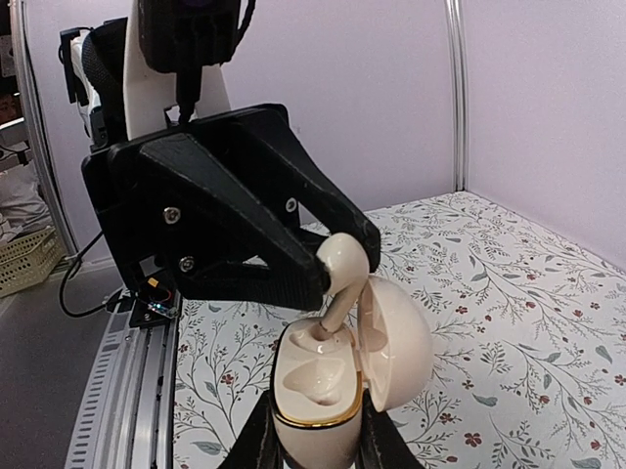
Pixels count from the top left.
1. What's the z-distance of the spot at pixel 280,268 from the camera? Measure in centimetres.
8.6 centimetres.
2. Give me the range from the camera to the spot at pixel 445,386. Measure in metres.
0.306 metres.
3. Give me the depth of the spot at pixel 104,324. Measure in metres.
0.460 metres.
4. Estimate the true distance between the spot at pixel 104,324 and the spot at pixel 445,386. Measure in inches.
19.9 inches.
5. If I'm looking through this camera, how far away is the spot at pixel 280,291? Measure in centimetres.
9.2 centimetres.
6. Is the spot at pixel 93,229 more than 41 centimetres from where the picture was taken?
Yes.
